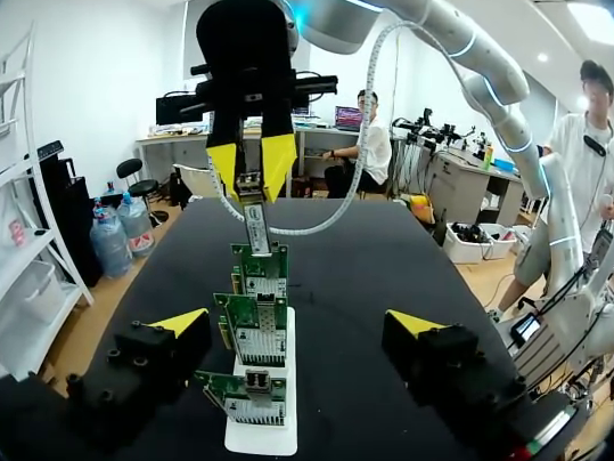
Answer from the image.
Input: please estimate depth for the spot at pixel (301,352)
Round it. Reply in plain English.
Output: Close to 0.3 m.
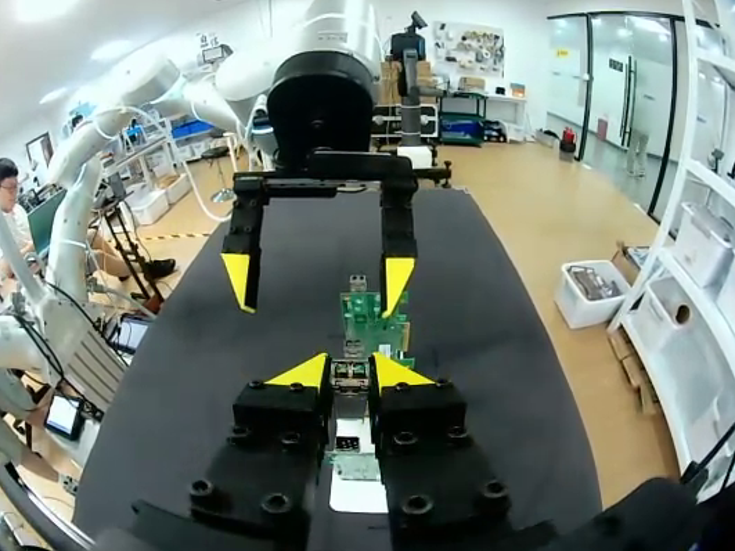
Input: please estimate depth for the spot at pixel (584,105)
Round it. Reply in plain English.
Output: Close to 2.8 m.
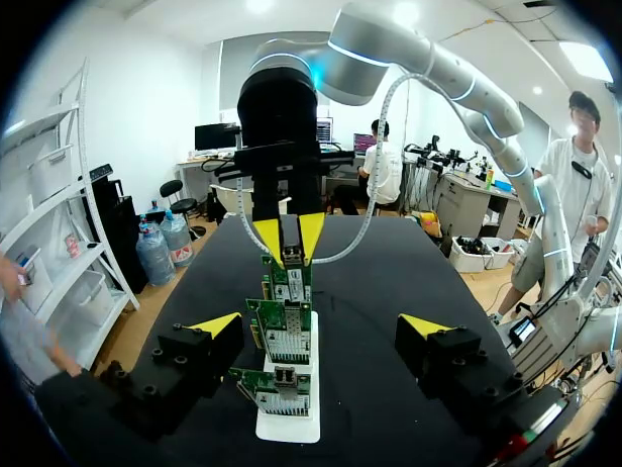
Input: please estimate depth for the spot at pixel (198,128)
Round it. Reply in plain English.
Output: Close to 2.4 m.
